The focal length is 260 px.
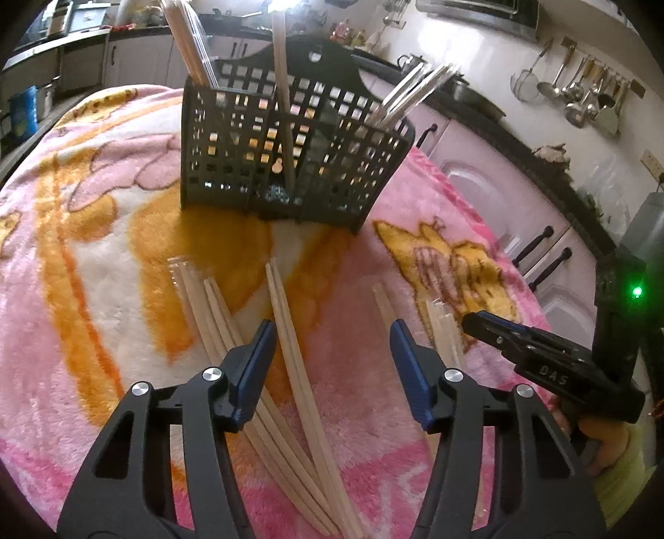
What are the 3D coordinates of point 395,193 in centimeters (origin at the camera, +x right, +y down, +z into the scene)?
(9.2, -10.2, 35.1)

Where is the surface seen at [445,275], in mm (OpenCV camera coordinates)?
(125, 11, 262)

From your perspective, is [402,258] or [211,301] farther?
[402,258]

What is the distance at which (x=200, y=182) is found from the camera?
0.607 ft

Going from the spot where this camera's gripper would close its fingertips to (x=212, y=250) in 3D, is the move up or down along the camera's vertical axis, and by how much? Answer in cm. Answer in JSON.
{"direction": "up", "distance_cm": 4.5}

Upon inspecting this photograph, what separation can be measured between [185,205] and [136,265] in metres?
0.07

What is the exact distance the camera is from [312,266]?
204mm

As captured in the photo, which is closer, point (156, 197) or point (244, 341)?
point (244, 341)

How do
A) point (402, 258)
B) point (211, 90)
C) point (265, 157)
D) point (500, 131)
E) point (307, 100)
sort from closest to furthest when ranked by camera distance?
point (211, 90)
point (265, 157)
point (307, 100)
point (402, 258)
point (500, 131)

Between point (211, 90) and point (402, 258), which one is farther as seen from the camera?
point (402, 258)

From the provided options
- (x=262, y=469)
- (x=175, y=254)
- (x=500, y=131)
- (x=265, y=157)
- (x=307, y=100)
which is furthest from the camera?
(x=500, y=131)

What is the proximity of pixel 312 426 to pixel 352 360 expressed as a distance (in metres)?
0.05

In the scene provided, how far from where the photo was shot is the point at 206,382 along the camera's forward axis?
0.07m

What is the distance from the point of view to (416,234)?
0.971 ft

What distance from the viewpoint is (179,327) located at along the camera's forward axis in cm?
13.2

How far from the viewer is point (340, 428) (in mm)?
128

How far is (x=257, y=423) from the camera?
0.11 meters

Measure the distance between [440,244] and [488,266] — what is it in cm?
8.3

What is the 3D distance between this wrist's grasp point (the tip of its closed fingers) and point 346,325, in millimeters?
50

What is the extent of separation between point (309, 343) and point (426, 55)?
1705mm

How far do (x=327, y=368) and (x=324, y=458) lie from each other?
0.06 m

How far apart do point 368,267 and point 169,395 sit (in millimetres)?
188

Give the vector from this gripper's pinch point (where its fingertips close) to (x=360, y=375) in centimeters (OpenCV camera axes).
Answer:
(1.9, 3.8, 2.6)

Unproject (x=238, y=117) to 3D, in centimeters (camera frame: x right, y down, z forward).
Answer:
(-6.6, -10.4, 15.1)

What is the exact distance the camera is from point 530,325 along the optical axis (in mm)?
280

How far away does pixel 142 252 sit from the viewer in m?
0.15

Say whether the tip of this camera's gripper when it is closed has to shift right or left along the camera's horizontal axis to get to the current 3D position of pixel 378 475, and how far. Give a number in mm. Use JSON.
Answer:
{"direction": "right", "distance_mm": 28}
